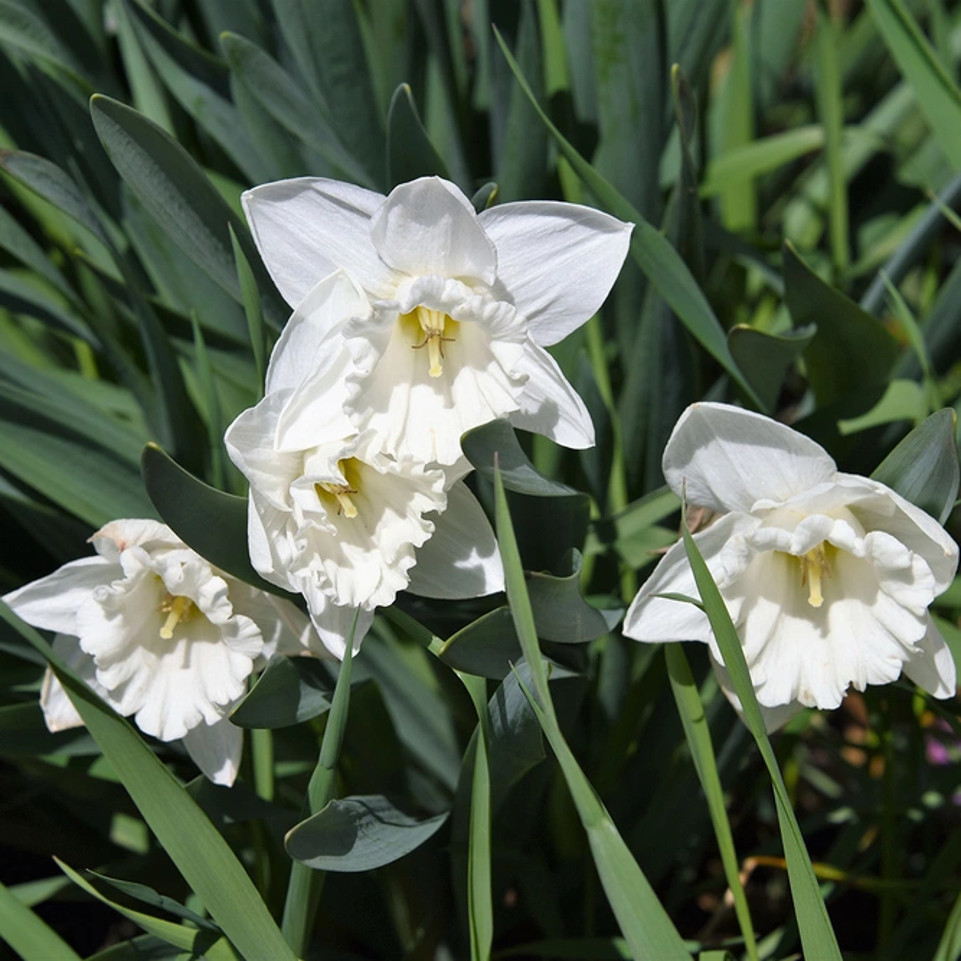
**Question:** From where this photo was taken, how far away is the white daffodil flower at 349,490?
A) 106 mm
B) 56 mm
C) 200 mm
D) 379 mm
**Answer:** D) 379 mm

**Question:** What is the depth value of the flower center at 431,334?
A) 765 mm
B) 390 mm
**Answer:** B) 390 mm

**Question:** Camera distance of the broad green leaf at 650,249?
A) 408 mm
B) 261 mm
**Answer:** A) 408 mm

